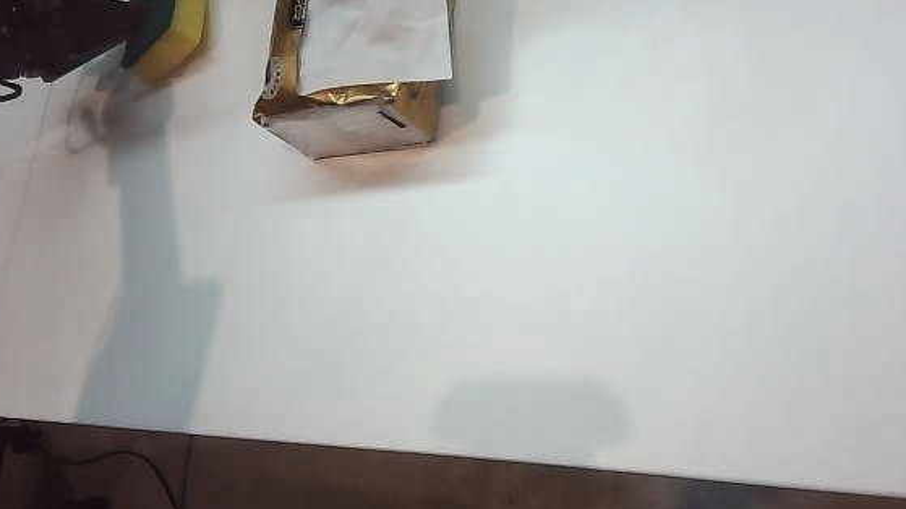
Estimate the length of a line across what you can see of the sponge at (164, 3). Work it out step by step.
Actual size ≈ 6.2 cm
Opposite edges: (130, 2), (208, 5)
Apparent size = √((208 - 130)² + (5 - 2)²) = 78 px
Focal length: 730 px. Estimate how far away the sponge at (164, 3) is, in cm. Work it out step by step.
Distance = focal length · actual size / apparent size = 730 · 6.2 / 78 = 58.0 cm
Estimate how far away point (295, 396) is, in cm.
44.0
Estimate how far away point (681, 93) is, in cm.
35.7
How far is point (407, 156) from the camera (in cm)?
43.9
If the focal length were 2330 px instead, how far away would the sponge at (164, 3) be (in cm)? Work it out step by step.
Distance = focal length · actual size / apparent size = 2330 · 6.2 / 78 = 185.2 cm
